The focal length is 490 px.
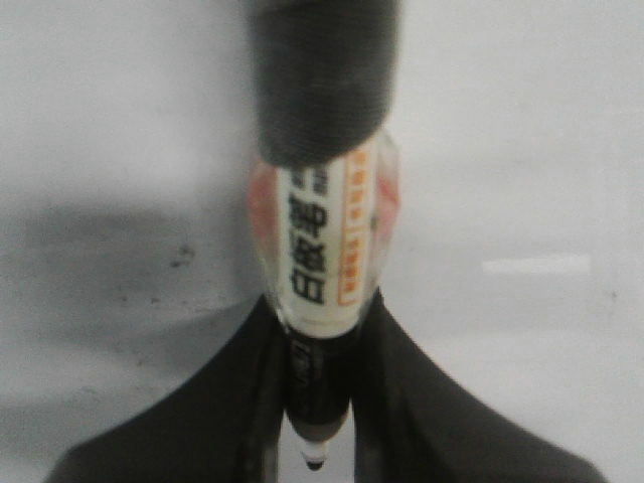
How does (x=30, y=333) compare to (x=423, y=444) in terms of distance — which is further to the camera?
(x=30, y=333)

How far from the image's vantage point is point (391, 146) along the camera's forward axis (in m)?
0.096

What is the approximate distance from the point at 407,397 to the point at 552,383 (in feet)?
0.273

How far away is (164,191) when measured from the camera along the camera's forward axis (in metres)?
0.103

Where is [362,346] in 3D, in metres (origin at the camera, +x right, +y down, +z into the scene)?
(0.008, 0.025, 0.098)

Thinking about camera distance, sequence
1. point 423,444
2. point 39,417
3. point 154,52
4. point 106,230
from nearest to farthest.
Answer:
1. point 423,444
2. point 154,52
3. point 106,230
4. point 39,417

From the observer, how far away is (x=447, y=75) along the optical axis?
8.8 cm

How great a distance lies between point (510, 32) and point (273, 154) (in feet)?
0.148

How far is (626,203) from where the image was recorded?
10.4cm

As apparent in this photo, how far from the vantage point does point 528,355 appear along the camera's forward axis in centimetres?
13.1

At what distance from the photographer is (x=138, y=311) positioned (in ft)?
0.402

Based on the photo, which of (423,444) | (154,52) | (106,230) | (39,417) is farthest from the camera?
(39,417)

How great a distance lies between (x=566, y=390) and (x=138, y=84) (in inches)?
5.28

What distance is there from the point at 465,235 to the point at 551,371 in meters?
0.055

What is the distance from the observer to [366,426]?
0.301 feet

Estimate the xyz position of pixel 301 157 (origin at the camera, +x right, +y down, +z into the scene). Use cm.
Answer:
(-0.3, -1.0, 7.9)

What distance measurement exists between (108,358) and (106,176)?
57mm

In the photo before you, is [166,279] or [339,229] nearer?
[339,229]

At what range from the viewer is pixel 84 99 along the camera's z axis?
0.092 m

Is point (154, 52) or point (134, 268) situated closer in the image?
point (154, 52)

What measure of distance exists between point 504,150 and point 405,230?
1.03 inches

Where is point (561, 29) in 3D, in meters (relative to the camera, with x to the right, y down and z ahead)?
(0.040, -0.032, 0.084)

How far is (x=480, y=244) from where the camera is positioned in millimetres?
110
